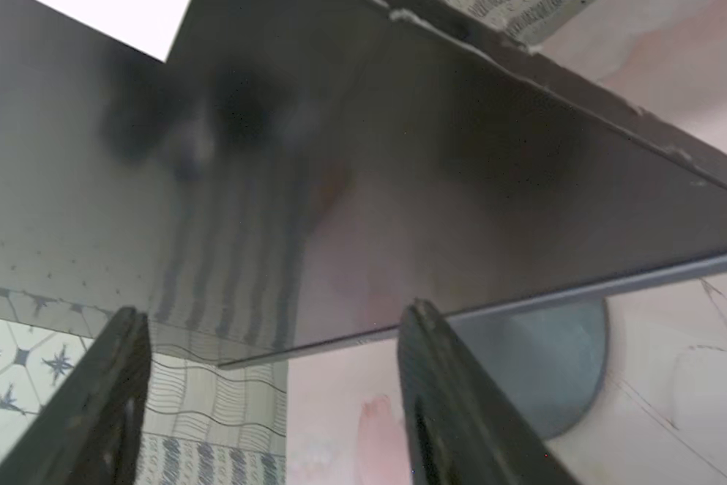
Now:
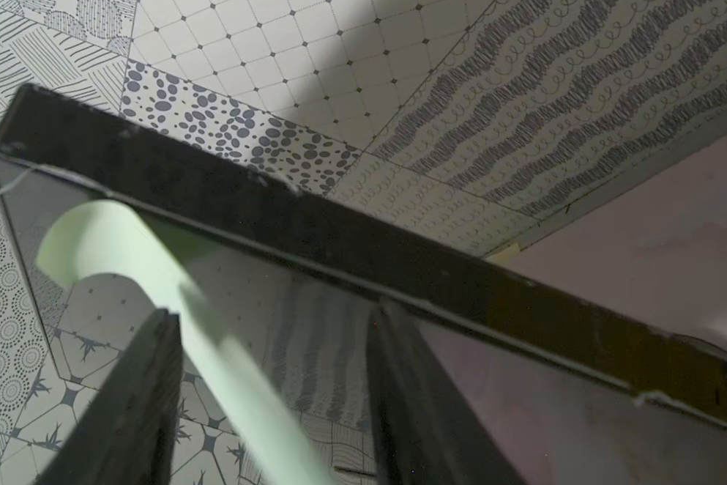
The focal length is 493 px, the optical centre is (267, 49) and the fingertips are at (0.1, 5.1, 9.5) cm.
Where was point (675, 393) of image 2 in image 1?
[422, 15]
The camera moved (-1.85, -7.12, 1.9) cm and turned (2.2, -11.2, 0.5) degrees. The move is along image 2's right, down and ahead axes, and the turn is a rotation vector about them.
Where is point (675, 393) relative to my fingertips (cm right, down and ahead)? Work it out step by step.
Match in image 1: (422, 15)
Lens distortion: small
With the camera's turn undone = (422, 15) rotated by (-2.2, 11.2, -0.5) degrees = (536, 30)
Disparity in y = 30 - 393 = -363 px
Pixels from centre = 30 - 49 = -19 px
Depth = (focal length * move down - pixels from centre * move ahead) / disparity = (493 * (-7.12) - (-19) * 1.9) / (-363) = (-3510.16 - (-36.1)) / (-363) = -3474.06 / (-363) = 9.6 cm
Right of the camera ~ 7.9 cm
Down from the camera ~ 6.2 cm
Offset = (right, down, depth) - fingertips = (7.9, 6.2, 9.6) - (0.1, 5.1, 9.5) = (7.8, 1.1, 0.1) cm
Would the fingertips close on that exact spot? no
